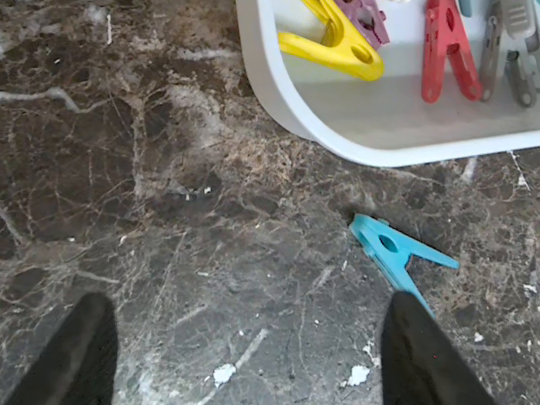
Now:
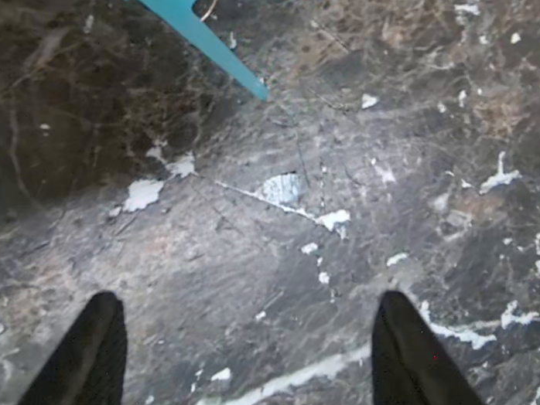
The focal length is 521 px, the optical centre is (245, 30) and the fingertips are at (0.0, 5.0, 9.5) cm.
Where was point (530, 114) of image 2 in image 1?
out of view
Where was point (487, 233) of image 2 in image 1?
out of view
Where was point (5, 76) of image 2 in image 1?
[303, 288]
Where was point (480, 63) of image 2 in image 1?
[538, 324]
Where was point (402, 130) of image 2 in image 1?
[496, 360]
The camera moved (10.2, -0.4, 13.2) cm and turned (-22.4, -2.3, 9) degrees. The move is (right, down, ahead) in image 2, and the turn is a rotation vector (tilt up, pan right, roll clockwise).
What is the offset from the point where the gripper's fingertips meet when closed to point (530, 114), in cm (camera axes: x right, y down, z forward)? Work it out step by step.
Same point in image 1: out of view, so can't triangulate
Depth ≈ 16.5 cm
Right of the camera ≈ 9.1 cm
Down from the camera ≈ 2.5 cm
Offset = (right, down, depth) - fingertips = (9.1, 2.5, 16.5) - (0.0, 5.0, 9.5) = (9.1, -2.5, 7.0) cm
Between the fingers? no
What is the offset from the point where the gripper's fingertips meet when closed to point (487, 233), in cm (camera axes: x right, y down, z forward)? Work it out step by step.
Same point in image 1: out of view, so can't triangulate
Depth ≈ 16.6 cm
Right of the camera ≈ 7.8 cm
Down from the camera ≈ 6.1 cm
Offset = (right, down, depth) - fingertips = (7.8, 6.1, 16.6) - (0.0, 5.0, 9.5) = (7.8, 1.1, 7.1) cm
Between the fingers? no
